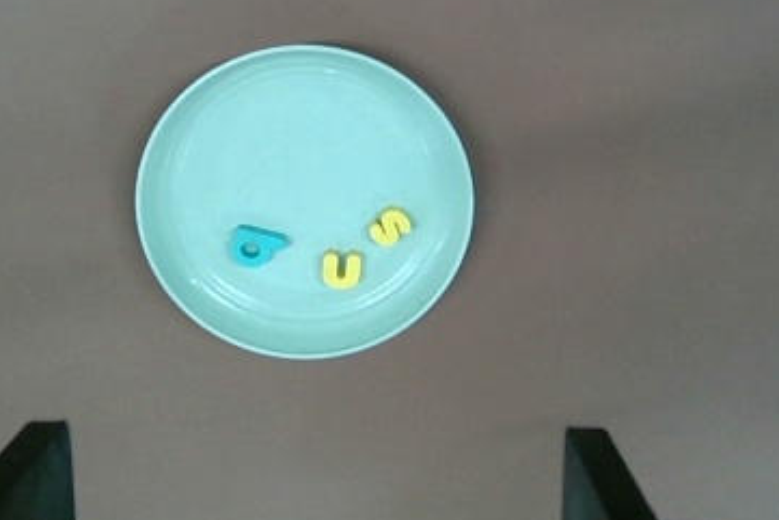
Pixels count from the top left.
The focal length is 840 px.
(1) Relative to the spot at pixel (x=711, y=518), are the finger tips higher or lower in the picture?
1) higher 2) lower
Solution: 1)
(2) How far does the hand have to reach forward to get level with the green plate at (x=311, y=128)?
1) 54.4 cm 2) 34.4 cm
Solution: 2)
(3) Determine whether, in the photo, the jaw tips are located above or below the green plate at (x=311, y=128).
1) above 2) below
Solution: 2)
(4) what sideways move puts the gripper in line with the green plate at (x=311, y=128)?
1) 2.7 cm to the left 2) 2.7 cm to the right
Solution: 1)
